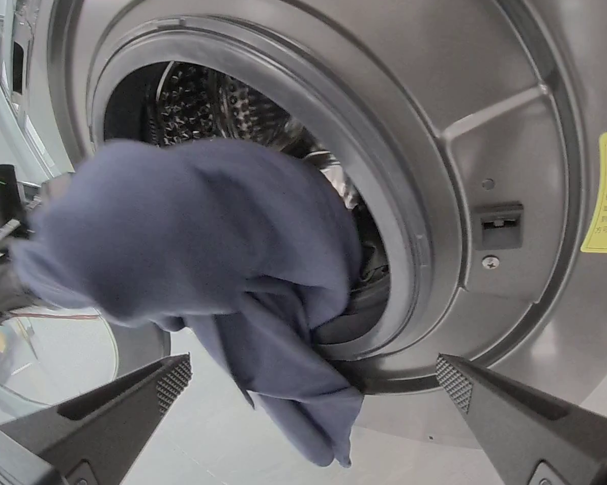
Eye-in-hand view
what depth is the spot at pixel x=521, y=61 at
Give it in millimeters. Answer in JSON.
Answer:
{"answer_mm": 55}
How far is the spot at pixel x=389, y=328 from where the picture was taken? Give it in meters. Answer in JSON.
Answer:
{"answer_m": 0.180}
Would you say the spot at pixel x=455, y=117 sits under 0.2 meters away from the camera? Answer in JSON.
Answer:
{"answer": true}
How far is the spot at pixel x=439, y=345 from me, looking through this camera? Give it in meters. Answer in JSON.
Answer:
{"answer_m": 0.173}
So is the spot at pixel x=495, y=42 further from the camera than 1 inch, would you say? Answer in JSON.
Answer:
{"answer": true}
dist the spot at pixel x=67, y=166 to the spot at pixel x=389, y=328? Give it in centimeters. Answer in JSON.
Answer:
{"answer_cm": 43.7}
